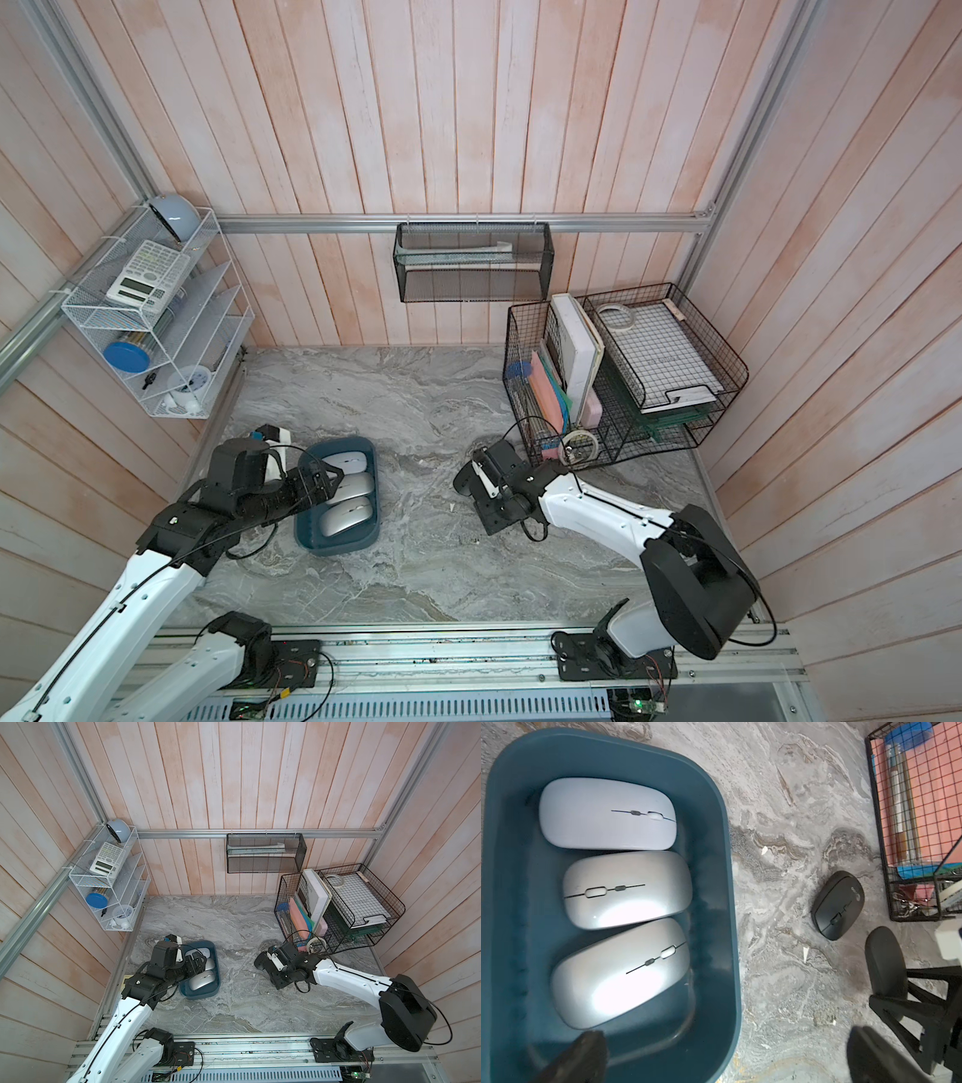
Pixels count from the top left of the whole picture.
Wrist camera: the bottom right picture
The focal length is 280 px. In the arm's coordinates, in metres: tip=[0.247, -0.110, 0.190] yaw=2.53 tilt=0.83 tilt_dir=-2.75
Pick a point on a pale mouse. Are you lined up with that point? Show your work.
Pale mouse: pixel (607, 815)
Going straight down, the gripper lands at: (628, 981)
Gap right in the picture ~ -0.025 m
Gap up in the picture ~ 0.125 m
Picture right, in the arm's axes = (cos(yaw), sin(yaw)) = (cos(2.53), sin(2.53)) = (-0.819, 0.574)
Picture up, in the arm's axes = (-sin(yaw), cos(yaw)) = (-0.574, -0.819)
Move = gap right * picture right + gap up * picture up = -0.025 * (-0.819, 0.574) + 0.125 * (-0.574, -0.819) = (-0.051, -0.117) m
Target = tip + move = (0.247, -0.110) + (-0.051, -0.117) = (0.196, -0.227) m
Distance to move = sqrt((-0.051)**2 + (-0.117)**2) = 0.128 m
Lined up (within 0.02 m)? 0.128 >= 0.02, so no
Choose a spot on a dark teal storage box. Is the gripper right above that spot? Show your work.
Dark teal storage box: pixel (723, 828)
Going straight down, the gripper lands at: (628, 981)
Gap right in the picture ~ 0.064 m
Gap up in the picture ~ 0.118 m
Picture right, in the arm's axes = (cos(yaw), sin(yaw)) = (cos(2.53), sin(2.53)) = (-0.819, 0.574)
Picture up, in the arm's axes = (-sin(yaw), cos(yaw)) = (-0.574, -0.819)
Move = gap right * picture right + gap up * picture up = 0.064 * (-0.819, 0.574) + 0.118 * (-0.574, -0.819) = (-0.120, -0.060) m
Target = tip + move = (0.247, -0.110) + (-0.120, -0.060) = (0.127, -0.170) m
Distance to move = sqrt((-0.120)**2 + (-0.060)**2) = 0.134 m
Lined up (within 0.02 m)? 0.134 >= 0.02, so no
